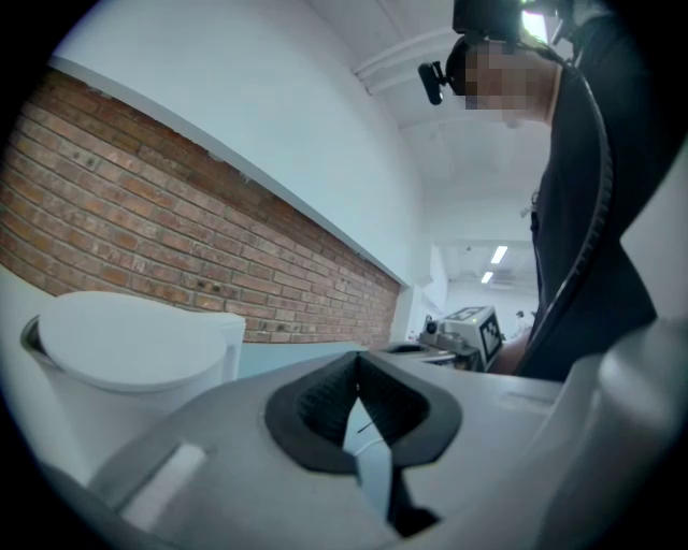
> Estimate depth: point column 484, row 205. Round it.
I'd estimate 6 ft.
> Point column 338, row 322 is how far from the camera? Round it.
It's about 4 ft away.
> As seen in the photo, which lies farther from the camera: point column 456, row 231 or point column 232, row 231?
The farther one is point column 456, row 231.
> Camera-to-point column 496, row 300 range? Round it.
Close to 15 ft.
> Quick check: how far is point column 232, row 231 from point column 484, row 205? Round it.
Somewhere around 9 ft.
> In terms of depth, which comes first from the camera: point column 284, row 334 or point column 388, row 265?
Point column 284, row 334 is nearer the lens.
